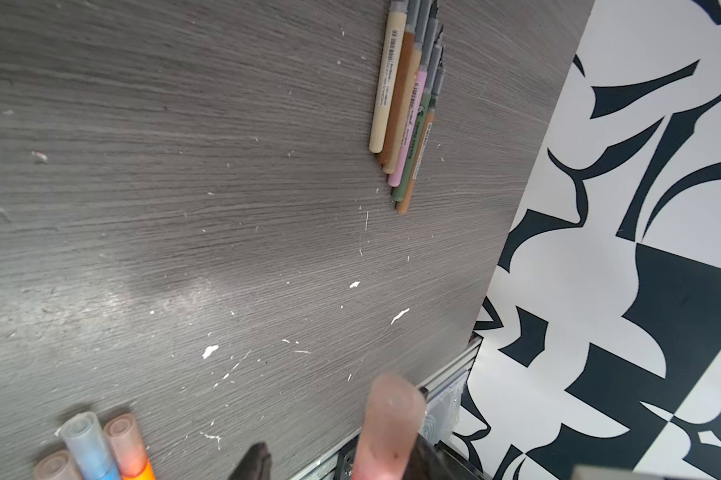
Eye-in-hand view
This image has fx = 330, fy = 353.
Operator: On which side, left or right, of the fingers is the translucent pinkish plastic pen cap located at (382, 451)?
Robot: right
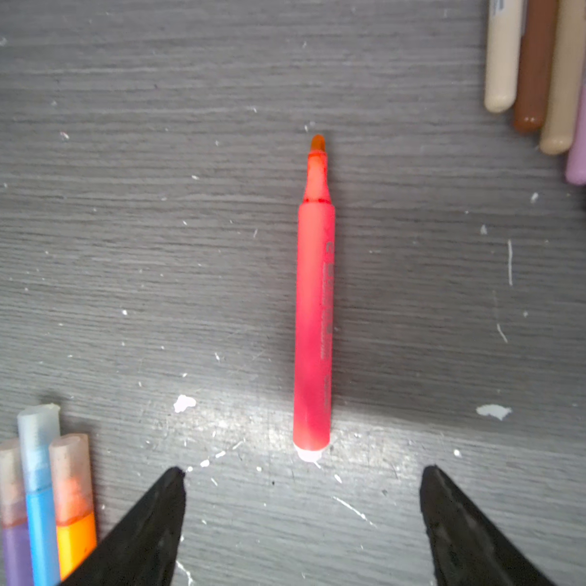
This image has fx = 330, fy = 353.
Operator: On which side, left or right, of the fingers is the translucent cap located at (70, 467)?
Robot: left
